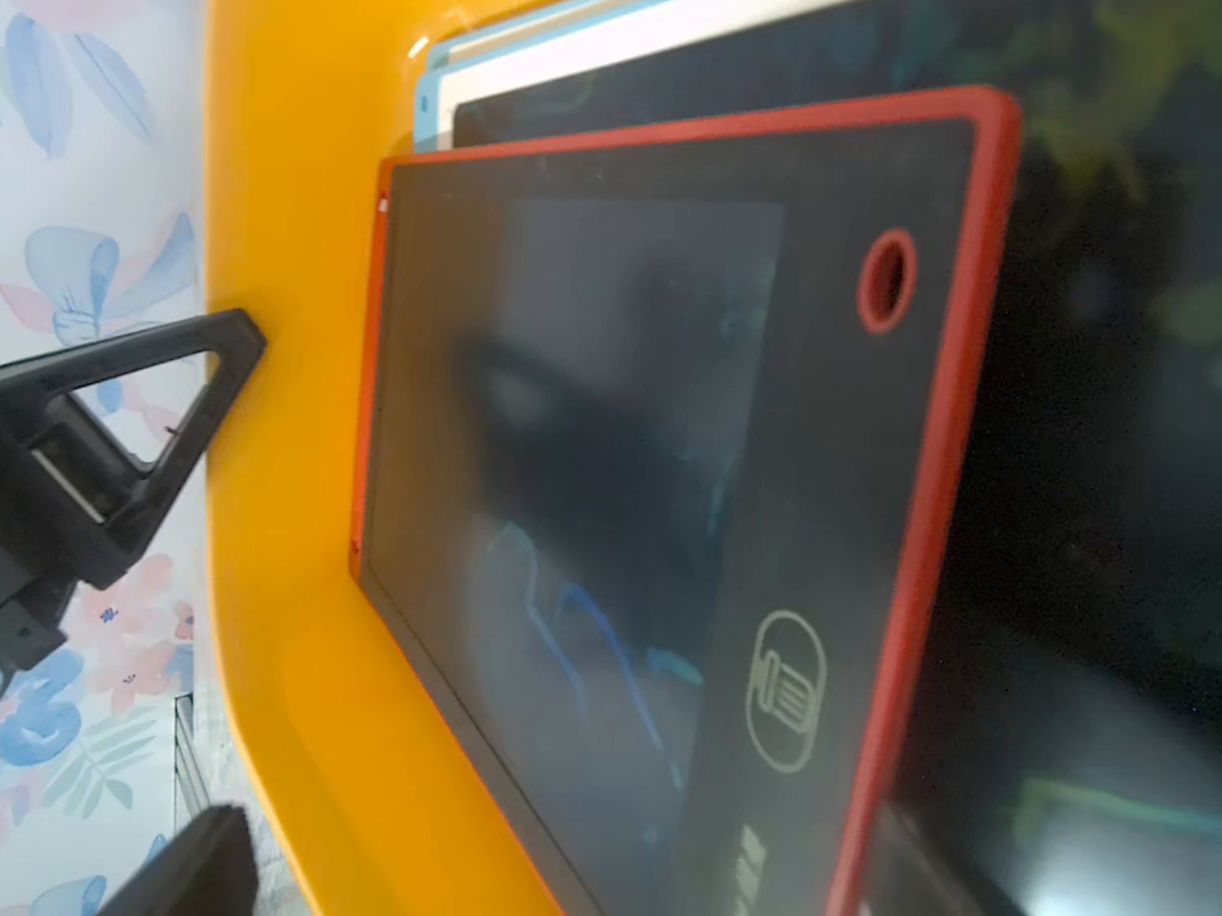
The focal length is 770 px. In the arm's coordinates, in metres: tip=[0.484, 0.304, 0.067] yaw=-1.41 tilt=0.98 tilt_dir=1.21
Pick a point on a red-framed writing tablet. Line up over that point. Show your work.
Red-framed writing tablet: pixel (657, 464)
Spot straight below the gripper: (761, 762)
Offset right in the image: about -0.031 m
Offset up in the image: about 0.039 m
Image right, in the arm's axes = (cos(yaw), sin(yaw)) = (cos(-1.41), sin(-1.41)) = (0.160, -0.987)
Image up, in the arm's axes = (-sin(yaw), cos(yaw)) = (0.987, 0.160)
Move = offset right * image right + offset up * image up = -0.031 * (0.160, -0.987) + 0.039 * (0.987, 0.160) = (0.034, 0.037) m
New position = tip + move = (0.484, 0.304) + (0.034, 0.037) = (0.518, 0.341) m
Distance to move = sqrt(0.034^2 + 0.037^2) = 0.050 m
Lined up before moving (within 0.02 m)? 0.050 >= 0.02, so no
